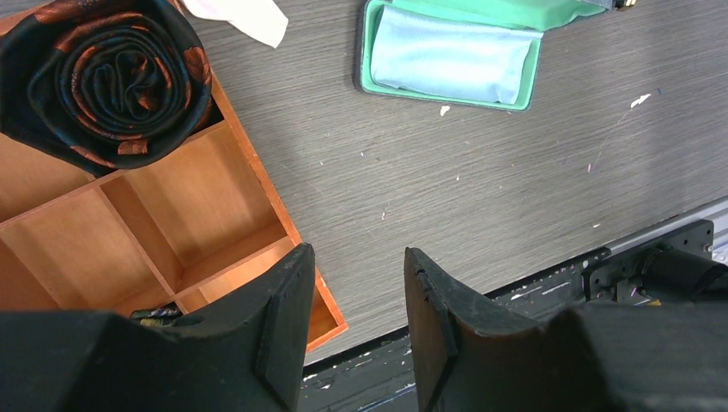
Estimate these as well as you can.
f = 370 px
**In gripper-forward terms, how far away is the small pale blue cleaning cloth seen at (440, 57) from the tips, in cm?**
20.7

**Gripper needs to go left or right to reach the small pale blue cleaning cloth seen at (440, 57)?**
right

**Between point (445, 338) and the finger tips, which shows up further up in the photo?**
the finger tips

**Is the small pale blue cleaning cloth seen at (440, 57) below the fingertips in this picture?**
no

